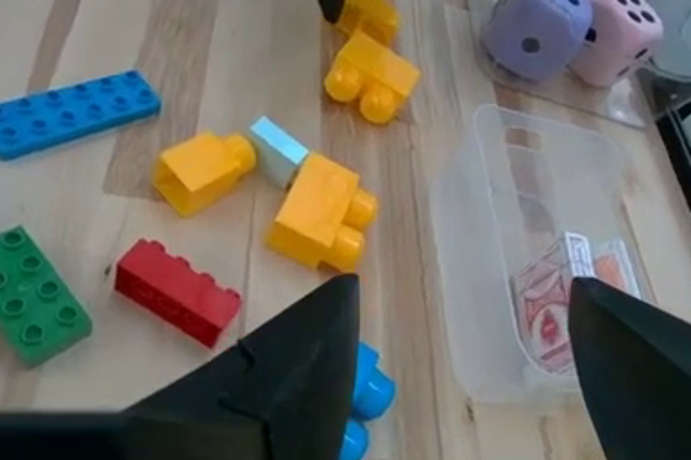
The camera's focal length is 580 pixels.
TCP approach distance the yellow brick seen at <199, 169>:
232 millimeters
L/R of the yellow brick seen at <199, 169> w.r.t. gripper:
Left
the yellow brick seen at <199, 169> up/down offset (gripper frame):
Down 48 millimeters
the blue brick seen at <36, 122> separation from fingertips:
324 millimeters
